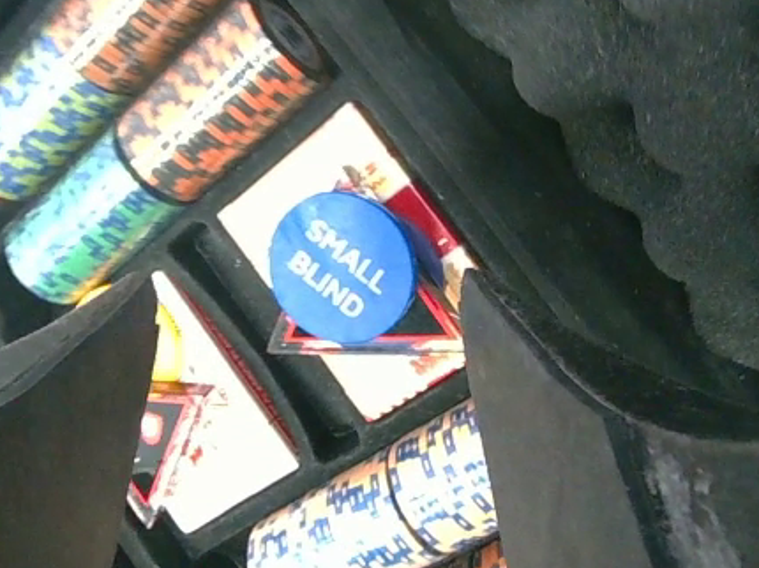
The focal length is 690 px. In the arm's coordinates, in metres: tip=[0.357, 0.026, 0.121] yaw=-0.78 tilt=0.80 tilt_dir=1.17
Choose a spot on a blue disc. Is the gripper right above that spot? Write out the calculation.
Blue disc: at (343, 261)
Where the gripper would land: (391, 235)
Error right in the picture ≈ -0.016 m
Error up in the picture ≈ -0.008 m
Picture right, in the arm's axes = (cos(yaw), sin(yaw)) = (cos(-0.78), sin(-0.78)) = (0.711, -0.703)
Picture up, in the arm's axes = (-sin(yaw), cos(yaw)) = (0.703, 0.711)
Move = error right × picture right + error up × picture up = -0.016 × (0.711, -0.703) + (-0.008) × (0.703, 0.711) = (-0.017, 0.006) m
Goal = tip + move = (0.357, 0.026) + (-0.017, 0.006) = (0.340, 0.032) m
Distance to move = √((-0.017)² + 0.006²) = 0.018 m
Lined up (within 0.02 m)? 0.018 < 0.02, so yes
